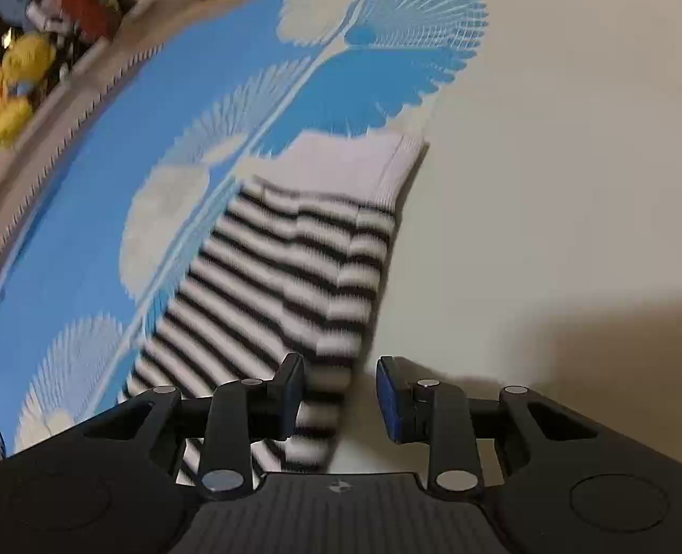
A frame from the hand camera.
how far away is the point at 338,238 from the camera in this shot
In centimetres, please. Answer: 19.0 cm
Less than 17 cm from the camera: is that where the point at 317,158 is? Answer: No
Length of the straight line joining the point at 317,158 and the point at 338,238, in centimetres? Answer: 8.3 cm
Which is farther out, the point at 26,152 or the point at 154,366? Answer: The point at 26,152
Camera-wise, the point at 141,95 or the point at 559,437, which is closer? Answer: The point at 559,437
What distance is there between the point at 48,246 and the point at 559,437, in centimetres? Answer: 69.1 cm
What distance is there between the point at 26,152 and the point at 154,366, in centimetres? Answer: 103.1 cm
